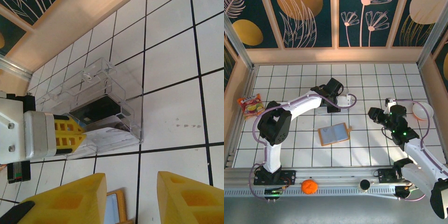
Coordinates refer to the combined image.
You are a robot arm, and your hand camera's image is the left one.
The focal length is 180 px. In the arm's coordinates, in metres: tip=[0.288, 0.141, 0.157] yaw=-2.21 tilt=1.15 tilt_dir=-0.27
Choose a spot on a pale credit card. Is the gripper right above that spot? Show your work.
Pale credit card: at (113, 134)
Going straight down, the gripper lands at: (220, 203)
Error right in the image ≈ -0.126 m
Error up in the image ≈ 0.107 m
Image right, in the arm's axes = (cos(yaw), sin(yaw)) = (cos(-2.21), sin(-2.21)) = (-0.597, -0.803)
Image up, in the arm's axes = (-sin(yaw), cos(yaw)) = (0.803, -0.597)
Move = error right × image right + error up × image up = -0.126 × (-0.597, -0.803) + 0.107 × (0.803, -0.597) = (0.161, 0.037) m
Target = tip + move = (0.288, 0.141) + (0.161, 0.037) = (0.449, 0.178) m
Length of the move = √(0.161² + 0.037²) = 0.165 m
Lined up (within 0.02 m)? 0.165 ≥ 0.02, so no
